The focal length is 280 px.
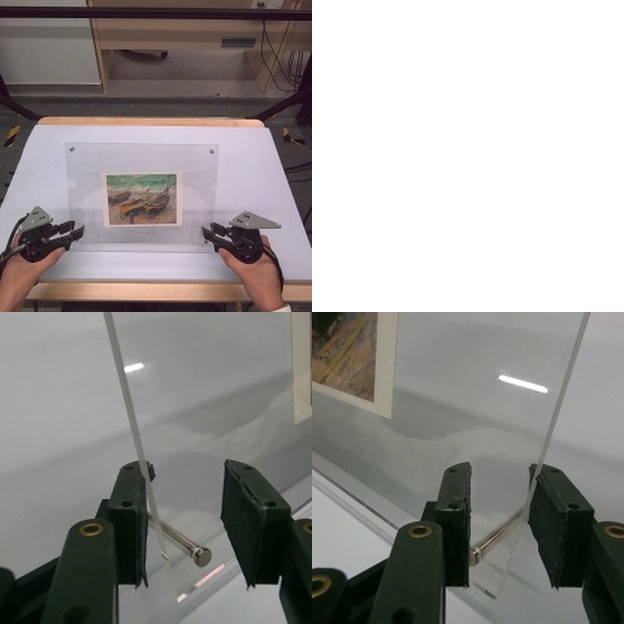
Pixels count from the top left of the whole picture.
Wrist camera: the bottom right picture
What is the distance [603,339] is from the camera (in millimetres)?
251

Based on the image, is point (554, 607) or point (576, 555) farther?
point (554, 607)

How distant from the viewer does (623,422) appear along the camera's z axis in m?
0.189

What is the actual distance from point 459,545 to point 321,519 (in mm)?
150

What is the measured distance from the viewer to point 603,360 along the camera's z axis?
23.2cm

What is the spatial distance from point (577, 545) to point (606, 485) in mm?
101

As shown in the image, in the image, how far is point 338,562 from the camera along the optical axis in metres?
0.171

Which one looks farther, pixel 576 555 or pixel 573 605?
pixel 573 605

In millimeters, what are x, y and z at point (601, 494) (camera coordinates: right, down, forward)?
(77, 15, 159)

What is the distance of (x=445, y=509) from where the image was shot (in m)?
0.078

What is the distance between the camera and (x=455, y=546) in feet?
0.261

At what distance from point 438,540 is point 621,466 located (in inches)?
5.59

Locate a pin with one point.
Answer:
(497, 537)

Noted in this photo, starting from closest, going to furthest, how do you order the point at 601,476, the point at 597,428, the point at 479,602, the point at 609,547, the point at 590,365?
the point at 609,547
the point at 479,602
the point at 601,476
the point at 597,428
the point at 590,365

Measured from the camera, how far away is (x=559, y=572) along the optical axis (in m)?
0.078

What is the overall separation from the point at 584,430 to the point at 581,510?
0.435ft

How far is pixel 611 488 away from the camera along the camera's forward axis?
0.161 metres

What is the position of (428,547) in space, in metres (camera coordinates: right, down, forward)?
(-0.009, 0.019, 0.067)
